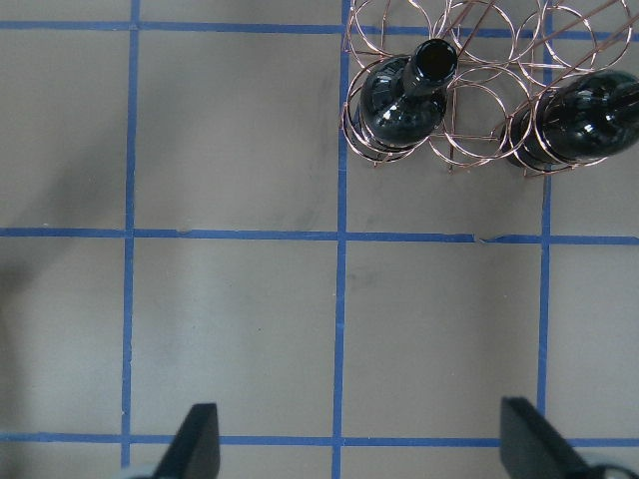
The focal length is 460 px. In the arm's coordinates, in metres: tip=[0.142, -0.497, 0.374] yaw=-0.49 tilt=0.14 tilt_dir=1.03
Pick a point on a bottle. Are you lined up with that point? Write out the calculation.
Bottle: pixel (586, 120)
Going straight down, the gripper lands at: (331, 303)
Error right in the picture ≈ 0.205 m
Error up in the picture ≈ 0.160 m
Picture right, in the arm's axes = (cos(yaw), sin(yaw)) = (cos(-0.49), sin(-0.49)) = (0.882, -0.471)
Picture up, in the arm's axes = (-sin(yaw), cos(yaw)) = (0.471, 0.882)
Move = error right × picture right + error up × picture up = 0.205 × (0.882, -0.471) + 0.160 × (0.471, 0.882) = (0.256, 0.045) m
Target = tip + move = (0.142, -0.497) + (0.256, 0.045) = (0.398, -0.452) m
Distance to move = √(0.256² + 0.045²) = 0.260 m
Lined up (within 0.02 m)? 0.260 ≥ 0.02, so no
